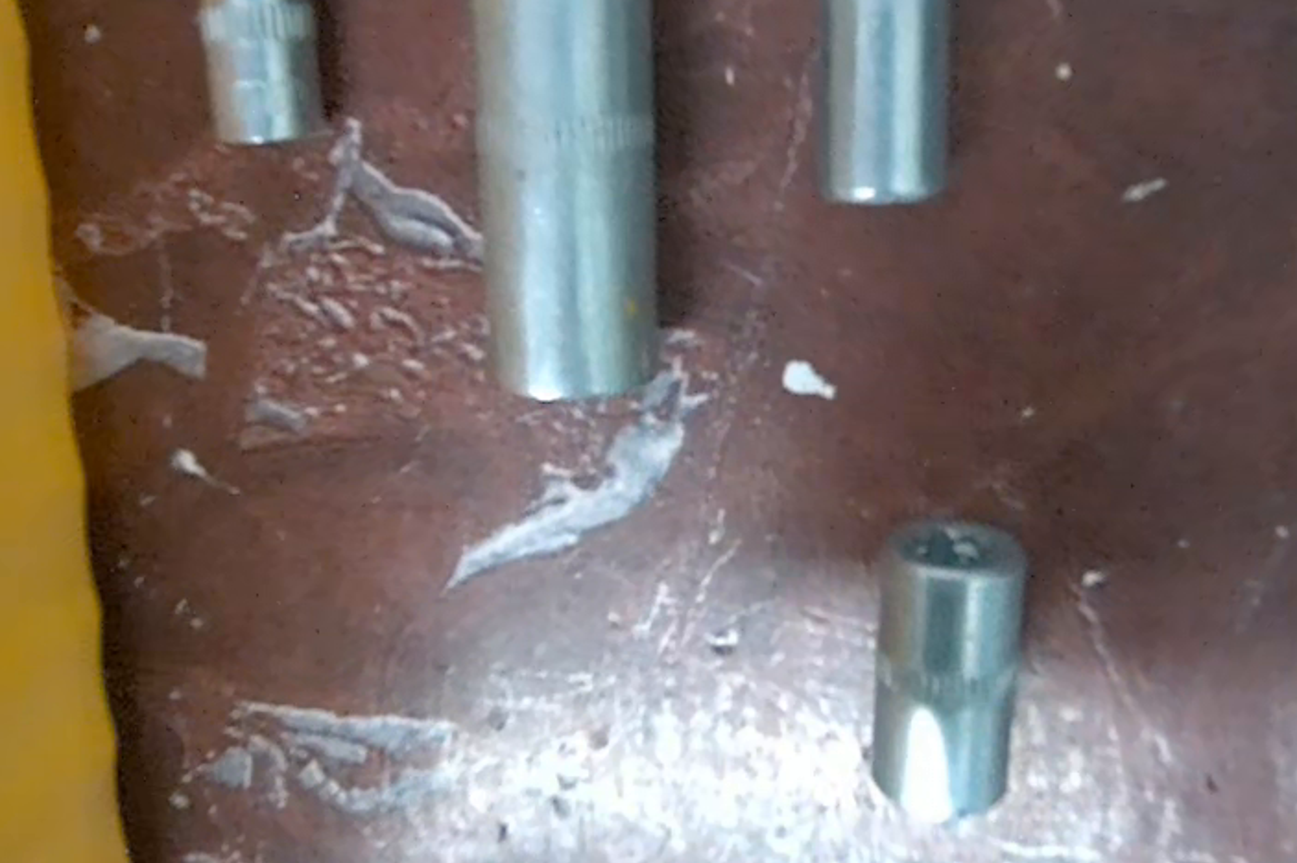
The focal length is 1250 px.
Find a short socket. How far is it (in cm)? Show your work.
Pixel: (952, 567)
Endpoints: (877, 665), (1019, 675)
Apparent size = sqrt((1019 - 877)^2 + (675 - 665)^2) = 142 px
Actual size ≈ 1.4 cm
Distance from the camera = focal length * actual size / apparent size = 1250 * 1.4 / 142 = 12.3 cm
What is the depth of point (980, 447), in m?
0.128
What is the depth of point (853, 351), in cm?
12.9
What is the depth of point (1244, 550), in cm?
12.4
